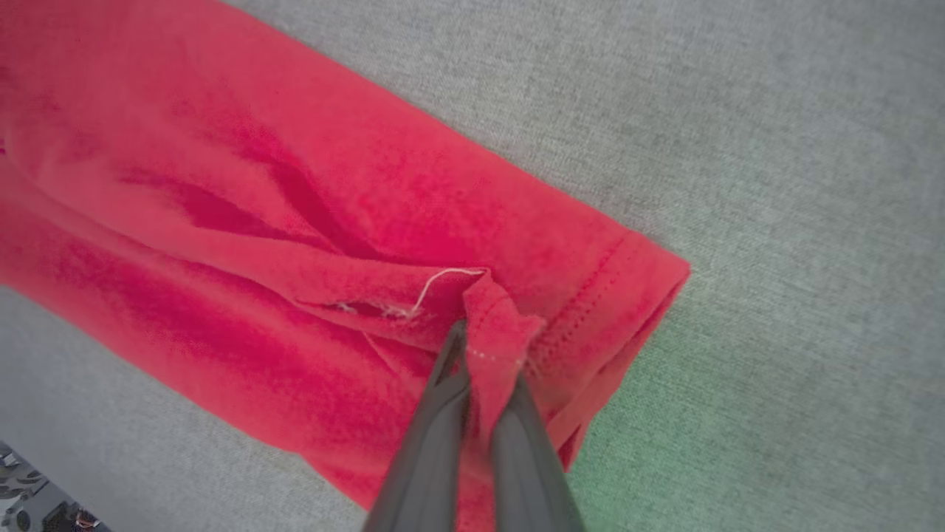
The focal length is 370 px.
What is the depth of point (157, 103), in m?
0.13
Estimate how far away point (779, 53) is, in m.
0.11
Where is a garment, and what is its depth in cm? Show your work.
Location: (263, 227)
Endpoints: (196, 402), (375, 86)
Size in pixels = sqrt((375 - 196)^2 + (402 - 86)^2) = 363 px
Actual size ≈ 12.2 cm
Distance from the camera = focal length * actual size / size in pixels = 370 * 12.2 / 363 = 12.4 cm
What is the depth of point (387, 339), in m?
0.11
